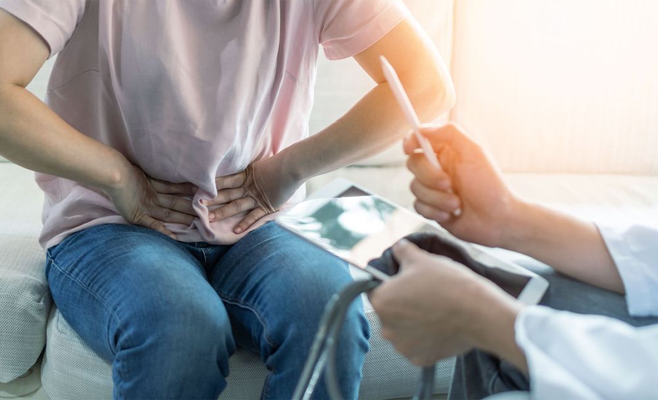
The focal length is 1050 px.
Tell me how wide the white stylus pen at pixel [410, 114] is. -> 0.9 cm.
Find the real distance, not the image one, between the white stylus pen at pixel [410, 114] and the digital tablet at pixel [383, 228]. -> 11.5 cm.
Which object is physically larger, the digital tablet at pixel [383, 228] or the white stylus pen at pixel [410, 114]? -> The digital tablet.
